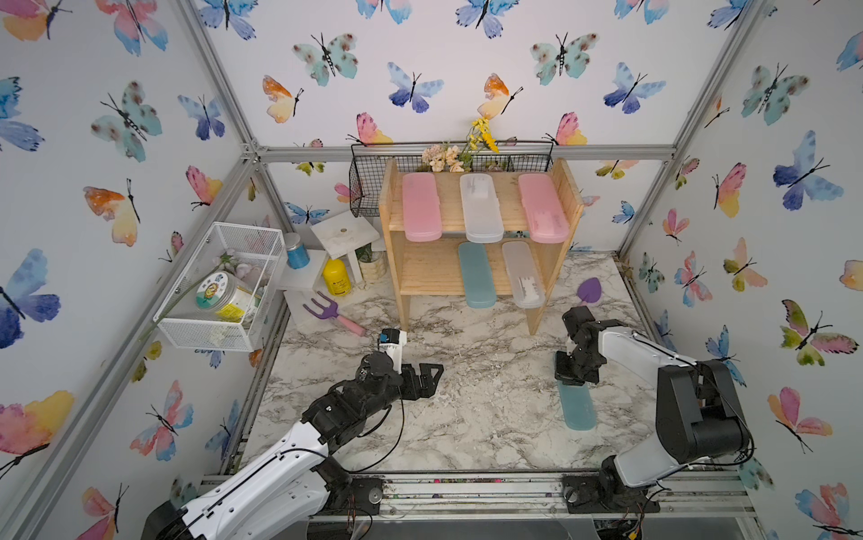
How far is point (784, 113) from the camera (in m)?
0.67
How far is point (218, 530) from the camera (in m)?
0.42
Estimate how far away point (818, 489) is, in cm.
60.1
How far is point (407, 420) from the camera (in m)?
0.86
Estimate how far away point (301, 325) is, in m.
1.04
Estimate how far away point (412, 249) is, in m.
0.95
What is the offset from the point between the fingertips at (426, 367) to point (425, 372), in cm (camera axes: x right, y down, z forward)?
0.4, -1.4, -9.8
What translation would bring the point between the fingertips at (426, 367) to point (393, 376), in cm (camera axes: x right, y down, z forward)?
-4.8, -2.7, -18.3
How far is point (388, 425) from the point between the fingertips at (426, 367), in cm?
21.0
